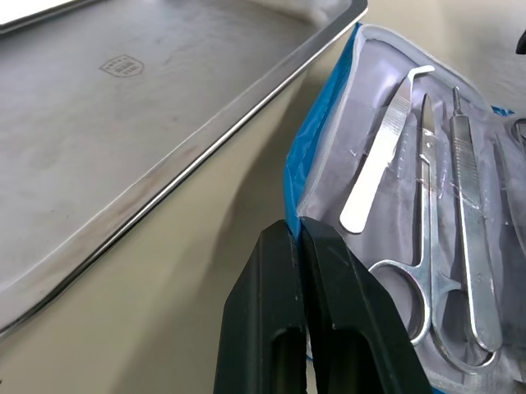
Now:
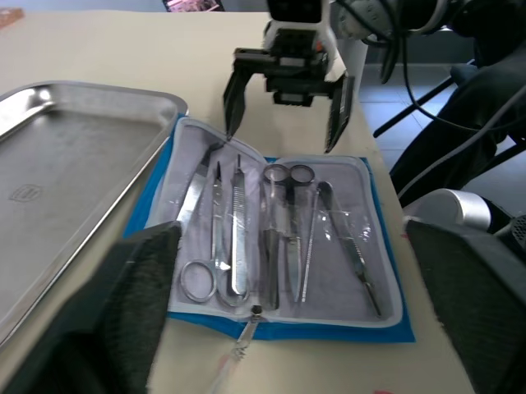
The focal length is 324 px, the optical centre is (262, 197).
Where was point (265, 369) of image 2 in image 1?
out of view
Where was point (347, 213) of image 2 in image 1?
out of view
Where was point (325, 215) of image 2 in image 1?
out of view
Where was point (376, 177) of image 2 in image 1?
out of view
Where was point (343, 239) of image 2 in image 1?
out of view
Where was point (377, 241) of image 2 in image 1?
out of view
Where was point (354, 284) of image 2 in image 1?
out of view
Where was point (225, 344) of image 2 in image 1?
out of view
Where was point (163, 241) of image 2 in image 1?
on the gripper
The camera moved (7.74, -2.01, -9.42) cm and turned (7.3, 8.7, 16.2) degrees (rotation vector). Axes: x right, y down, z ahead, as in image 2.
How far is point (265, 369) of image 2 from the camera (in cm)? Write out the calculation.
In image 1: out of view, so can't triangulate
Estimated depth ~ 16.9 cm
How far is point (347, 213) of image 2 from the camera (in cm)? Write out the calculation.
In image 1: out of view, so can't triangulate
Estimated depth ~ 24.6 cm
